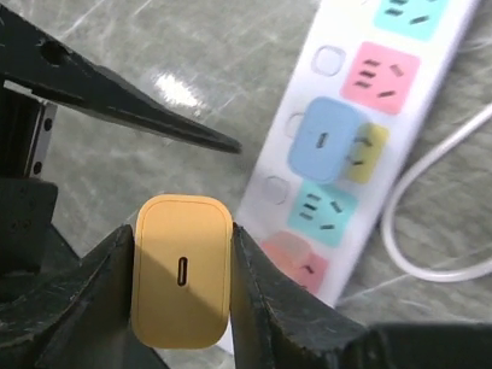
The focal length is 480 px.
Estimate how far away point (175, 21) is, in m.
0.355
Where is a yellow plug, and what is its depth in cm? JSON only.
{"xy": [181, 288], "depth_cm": 13.1}
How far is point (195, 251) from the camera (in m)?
0.132
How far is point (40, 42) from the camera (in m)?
0.152
